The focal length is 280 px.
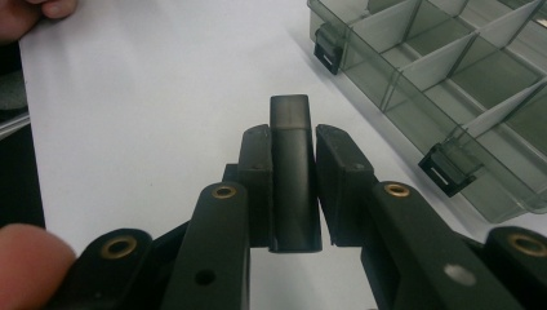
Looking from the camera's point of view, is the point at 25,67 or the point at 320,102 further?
the point at 25,67

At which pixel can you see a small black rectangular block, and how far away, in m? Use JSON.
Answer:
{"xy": [294, 169], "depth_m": 0.101}

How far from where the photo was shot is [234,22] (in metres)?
0.261

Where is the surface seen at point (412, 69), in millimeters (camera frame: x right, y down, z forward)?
(85, -52, 170)

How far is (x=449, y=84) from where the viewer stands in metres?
0.209

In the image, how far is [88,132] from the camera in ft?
0.694

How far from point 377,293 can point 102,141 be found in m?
0.210

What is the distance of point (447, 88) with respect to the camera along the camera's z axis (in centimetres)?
20.7

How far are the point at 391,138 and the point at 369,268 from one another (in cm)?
13.5

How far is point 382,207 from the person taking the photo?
6.8cm

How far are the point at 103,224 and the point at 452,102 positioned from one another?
25.2 centimetres

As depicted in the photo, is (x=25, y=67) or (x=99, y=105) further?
(x=25, y=67)

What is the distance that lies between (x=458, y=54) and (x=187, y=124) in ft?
0.641

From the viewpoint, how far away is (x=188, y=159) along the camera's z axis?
0.194m

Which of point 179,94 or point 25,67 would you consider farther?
point 25,67

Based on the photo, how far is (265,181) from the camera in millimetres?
80

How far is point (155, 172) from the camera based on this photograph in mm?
191

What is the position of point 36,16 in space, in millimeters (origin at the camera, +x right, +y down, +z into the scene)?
(-231, -135, 273)
